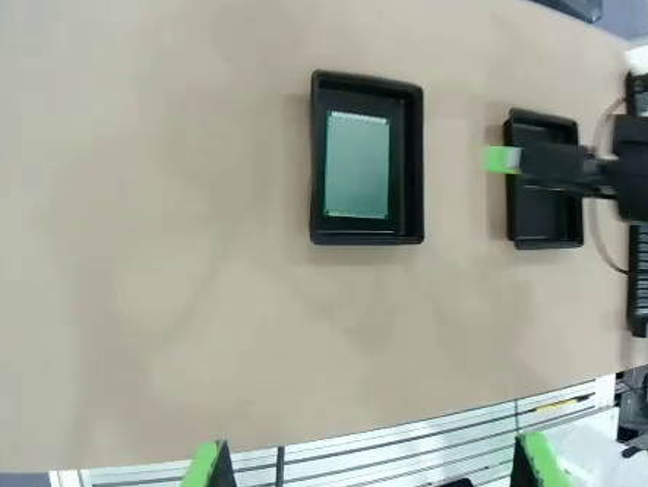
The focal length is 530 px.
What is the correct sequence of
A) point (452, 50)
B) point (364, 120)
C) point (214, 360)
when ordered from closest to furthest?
point (214, 360)
point (364, 120)
point (452, 50)

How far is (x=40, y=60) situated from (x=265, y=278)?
1.112ft

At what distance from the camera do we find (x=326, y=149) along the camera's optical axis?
58.8 centimetres

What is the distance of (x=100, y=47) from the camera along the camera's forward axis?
49.4 cm

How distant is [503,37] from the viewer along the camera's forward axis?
27.17 inches

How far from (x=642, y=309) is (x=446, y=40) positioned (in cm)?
54.7

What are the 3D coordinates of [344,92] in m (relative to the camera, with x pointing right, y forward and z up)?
(0.022, 0.595, 0.175)

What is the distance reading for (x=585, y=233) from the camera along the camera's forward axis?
74.6 cm

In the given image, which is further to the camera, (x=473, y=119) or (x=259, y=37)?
(x=473, y=119)

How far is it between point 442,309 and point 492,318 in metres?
0.08

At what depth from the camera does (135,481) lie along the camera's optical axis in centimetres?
62.9

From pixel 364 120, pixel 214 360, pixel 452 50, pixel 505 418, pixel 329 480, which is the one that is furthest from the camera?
pixel 505 418

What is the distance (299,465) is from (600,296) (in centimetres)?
54.0

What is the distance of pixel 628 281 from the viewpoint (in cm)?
78.7

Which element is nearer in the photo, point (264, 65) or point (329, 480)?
point (264, 65)

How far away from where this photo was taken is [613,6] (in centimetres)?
204.5

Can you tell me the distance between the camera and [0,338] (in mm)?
455

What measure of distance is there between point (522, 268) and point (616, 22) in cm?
203.4

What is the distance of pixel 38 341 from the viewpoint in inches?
18.51

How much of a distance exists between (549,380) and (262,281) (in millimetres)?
460

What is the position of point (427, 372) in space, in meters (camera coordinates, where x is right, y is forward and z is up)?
(0.129, 0.635, -0.160)

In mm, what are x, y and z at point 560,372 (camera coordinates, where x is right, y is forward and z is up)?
(357, 724, -192)
